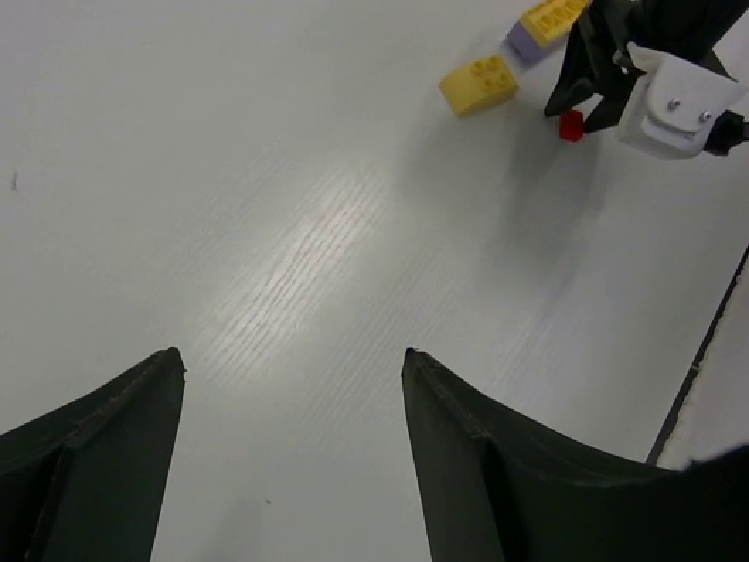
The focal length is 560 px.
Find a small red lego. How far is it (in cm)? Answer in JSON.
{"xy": [572, 119], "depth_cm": 46.1}
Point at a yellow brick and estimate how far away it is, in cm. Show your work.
Location: (482, 84)
Edge pixels: (447, 98), (510, 72)
Size in the image = sqrt((510 - 447)^2 + (98 - 72)^2) = 68 px
Physical size: about 5.4 cm
Depth = focal length * physical size / size in the image = 560 * 5.4 / 68 = 44.5 cm
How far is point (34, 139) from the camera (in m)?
0.366
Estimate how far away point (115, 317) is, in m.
0.349
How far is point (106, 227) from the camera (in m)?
0.362
